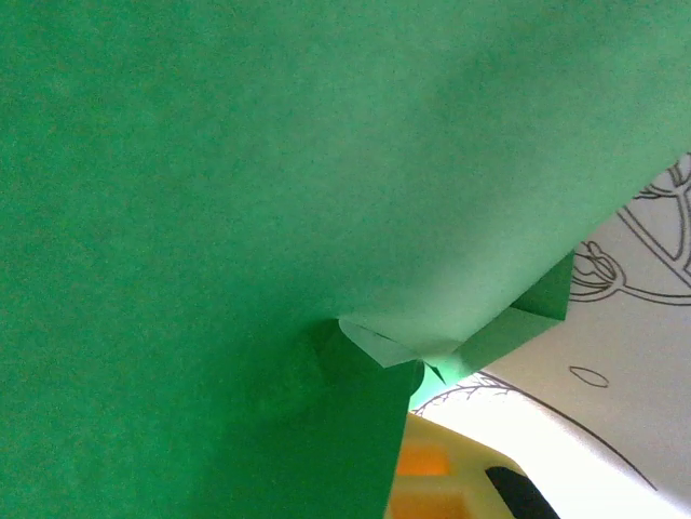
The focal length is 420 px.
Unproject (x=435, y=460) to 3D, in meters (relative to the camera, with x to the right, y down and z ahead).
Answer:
(0.015, 0.034, 0.071)

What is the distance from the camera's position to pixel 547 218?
0.08m

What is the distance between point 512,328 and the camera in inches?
3.55

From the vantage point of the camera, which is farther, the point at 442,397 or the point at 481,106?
the point at 442,397

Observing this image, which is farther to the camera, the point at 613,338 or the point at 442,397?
the point at 442,397

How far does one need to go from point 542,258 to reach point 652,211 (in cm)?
2.1

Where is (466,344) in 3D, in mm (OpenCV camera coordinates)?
(27, 19, 96)

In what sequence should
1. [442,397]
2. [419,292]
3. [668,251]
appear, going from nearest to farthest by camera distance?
[668,251] < [419,292] < [442,397]

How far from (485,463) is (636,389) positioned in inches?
1.35

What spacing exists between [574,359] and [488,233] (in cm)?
3.0

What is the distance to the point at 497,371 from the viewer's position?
0.315 ft

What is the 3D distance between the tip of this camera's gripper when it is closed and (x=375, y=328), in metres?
0.02

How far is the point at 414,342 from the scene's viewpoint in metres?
0.10

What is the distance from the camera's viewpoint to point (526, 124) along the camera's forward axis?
7.0 cm

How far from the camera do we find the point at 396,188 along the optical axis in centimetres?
7.3

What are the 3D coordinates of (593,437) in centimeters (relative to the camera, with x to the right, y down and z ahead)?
(4.9, 3.5, 8.3)

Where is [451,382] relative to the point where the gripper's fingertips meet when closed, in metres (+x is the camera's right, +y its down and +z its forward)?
(0.023, -0.007, 0.006)

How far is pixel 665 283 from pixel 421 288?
1.65 inches

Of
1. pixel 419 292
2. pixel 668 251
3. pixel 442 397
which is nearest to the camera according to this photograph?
pixel 668 251

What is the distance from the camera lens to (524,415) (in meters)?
0.09

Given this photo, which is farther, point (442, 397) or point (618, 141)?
point (442, 397)

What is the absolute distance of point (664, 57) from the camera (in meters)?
0.06

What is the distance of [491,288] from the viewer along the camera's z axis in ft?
0.29
